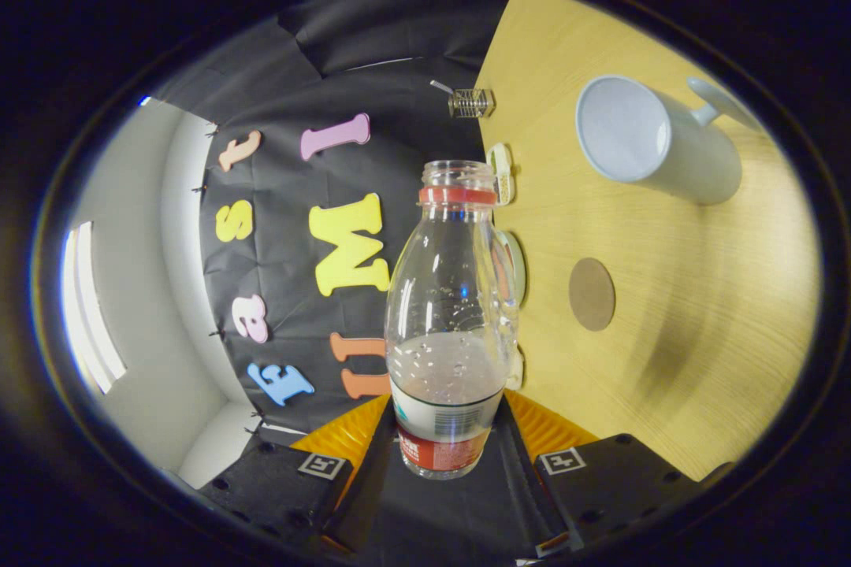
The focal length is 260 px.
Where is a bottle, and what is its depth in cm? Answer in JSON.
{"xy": [453, 300], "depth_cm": 9.1}
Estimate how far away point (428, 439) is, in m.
0.11
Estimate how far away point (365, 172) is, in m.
0.75
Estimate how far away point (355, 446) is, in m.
0.09
